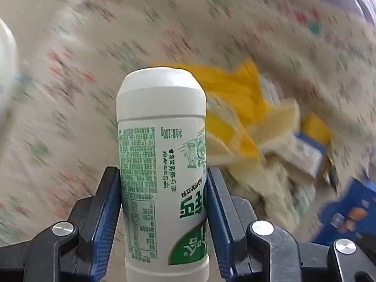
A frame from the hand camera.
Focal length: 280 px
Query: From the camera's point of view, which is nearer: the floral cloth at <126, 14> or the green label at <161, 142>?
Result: the green label
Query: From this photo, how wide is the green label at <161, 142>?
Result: around 3 cm
